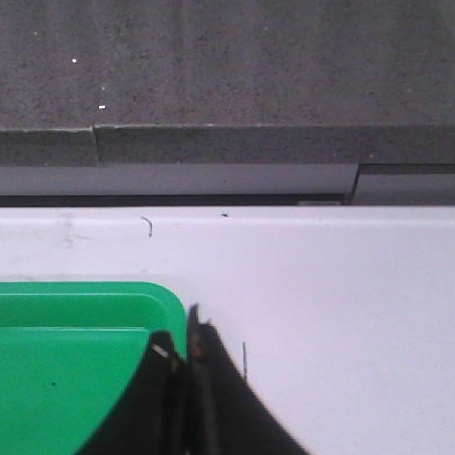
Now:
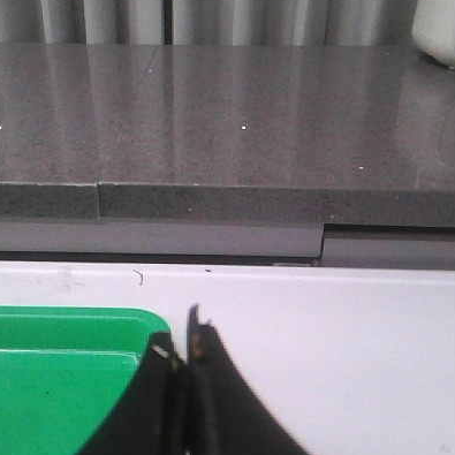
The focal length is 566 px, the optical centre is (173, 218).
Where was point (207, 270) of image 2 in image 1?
[225, 214]
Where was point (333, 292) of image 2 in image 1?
[367, 240]
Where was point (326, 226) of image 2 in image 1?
[363, 165]
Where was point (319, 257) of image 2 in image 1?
[351, 193]
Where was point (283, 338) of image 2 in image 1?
[311, 304]
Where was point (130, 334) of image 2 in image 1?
[138, 310]
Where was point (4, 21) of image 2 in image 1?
out of view
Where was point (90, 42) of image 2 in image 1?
out of view
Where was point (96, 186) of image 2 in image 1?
[91, 130]
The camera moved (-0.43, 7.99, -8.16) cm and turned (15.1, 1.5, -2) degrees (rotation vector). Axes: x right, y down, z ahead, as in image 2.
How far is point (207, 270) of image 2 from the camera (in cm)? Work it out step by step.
Same point in image 1: (225, 214)
Lens distortion: small
Corrected for the turn = (225, 214) rotated by (-15.1, -1.5, 2) degrees = (209, 368)
Shift in y = 368 - 270 = 98 px
Pixels from centre = 368 - 218 = 150 px
Depth = (focal length * move down - pixels from centre * move ahead) / shift = (566 * 7.99 - 150 * (-8.16)) / 98 = (4522.34 - (-1224)) / 98 = 5746.34 / 98 = 58.6 cm
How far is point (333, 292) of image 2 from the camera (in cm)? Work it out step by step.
Same point in image 1: (367, 240)
Lens distortion: small
Corrected for the turn = (367, 240) rotated by (-15.1, -1.5, 2) degrees = (356, 401)
Shift in y = 401 - 292 = 109 px
Pixels from centre = 401 - 218 = 183 px
Depth = (focal length * move down - pixels from centre * move ahead) / shift = (566 * 7.99 - 183 * (-8.16)) / 109 = (4522.34 - (-1493.28)) / 109 = 6015.62 / 109 = 55.2 cm
